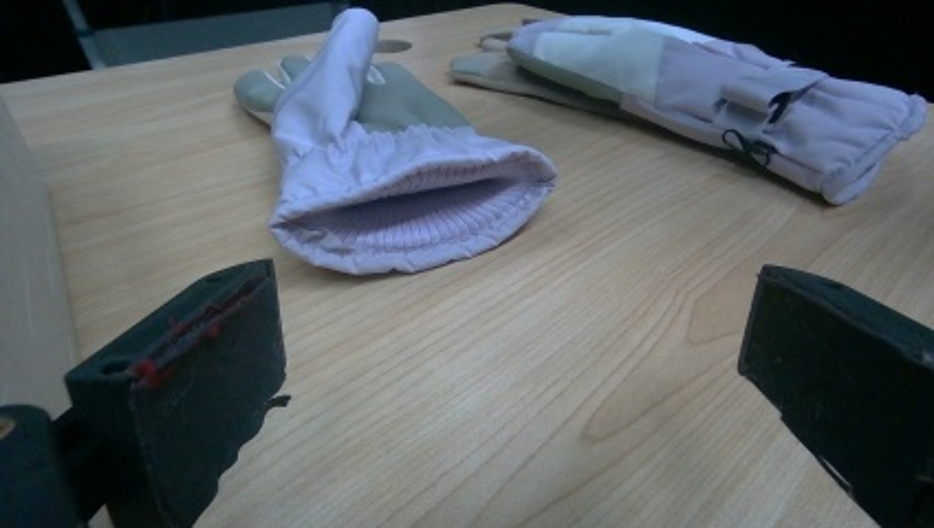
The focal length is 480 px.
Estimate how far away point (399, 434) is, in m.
0.14
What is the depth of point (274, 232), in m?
0.18
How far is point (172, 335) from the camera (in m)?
0.06
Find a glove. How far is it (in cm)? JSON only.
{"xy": [809, 124], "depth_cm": 24.3}
